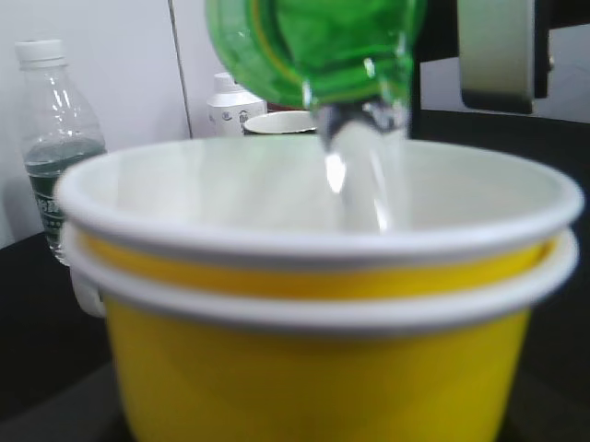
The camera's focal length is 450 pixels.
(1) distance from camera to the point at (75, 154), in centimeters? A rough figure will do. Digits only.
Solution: 34
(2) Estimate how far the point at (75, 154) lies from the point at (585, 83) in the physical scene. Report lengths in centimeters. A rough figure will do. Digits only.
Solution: 66
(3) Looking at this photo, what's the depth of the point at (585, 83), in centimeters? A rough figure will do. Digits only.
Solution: 64
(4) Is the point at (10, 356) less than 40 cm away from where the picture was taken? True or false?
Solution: true
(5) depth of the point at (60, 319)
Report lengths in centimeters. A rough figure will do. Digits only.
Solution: 30
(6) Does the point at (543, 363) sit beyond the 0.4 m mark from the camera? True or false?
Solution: false
